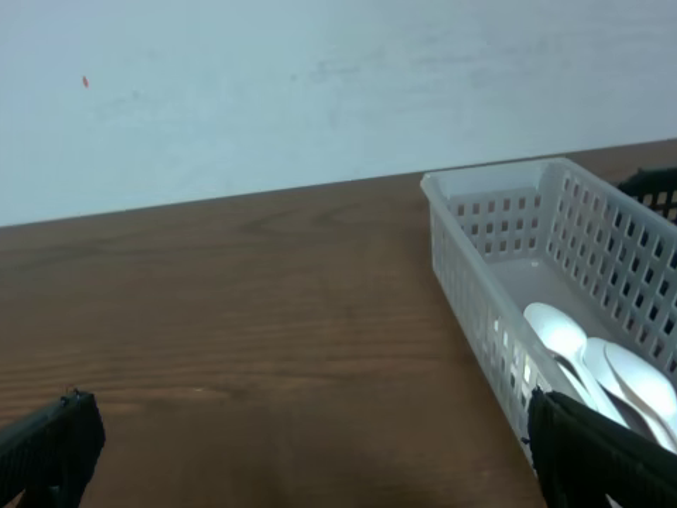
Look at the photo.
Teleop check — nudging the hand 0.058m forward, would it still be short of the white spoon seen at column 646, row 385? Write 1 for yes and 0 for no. 1
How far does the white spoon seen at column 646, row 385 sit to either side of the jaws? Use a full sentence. The off-center distance of the white spoon seen at column 646, row 385 from the gripper centerline is 20.3cm right.
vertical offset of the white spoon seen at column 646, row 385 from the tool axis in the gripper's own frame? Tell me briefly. Shift 11.9cm down.
